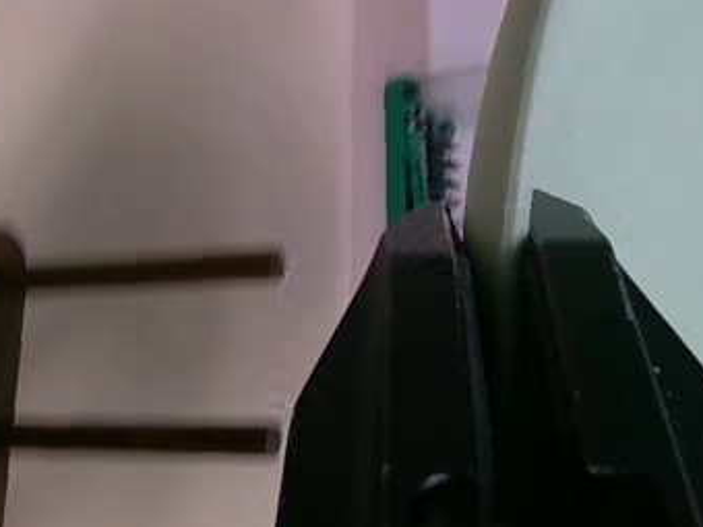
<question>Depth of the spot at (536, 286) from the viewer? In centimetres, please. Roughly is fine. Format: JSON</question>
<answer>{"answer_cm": 7}</answer>
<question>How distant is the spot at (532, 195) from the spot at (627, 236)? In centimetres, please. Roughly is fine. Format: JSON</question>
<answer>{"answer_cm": 5}</answer>
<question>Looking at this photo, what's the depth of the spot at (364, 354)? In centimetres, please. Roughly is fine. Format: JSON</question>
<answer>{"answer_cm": 7}</answer>
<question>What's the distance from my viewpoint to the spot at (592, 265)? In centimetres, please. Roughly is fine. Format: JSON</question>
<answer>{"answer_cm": 7}</answer>
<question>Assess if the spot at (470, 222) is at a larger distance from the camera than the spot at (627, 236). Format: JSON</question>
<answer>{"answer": false}</answer>
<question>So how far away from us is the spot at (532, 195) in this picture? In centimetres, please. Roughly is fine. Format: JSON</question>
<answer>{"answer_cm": 8}</answer>
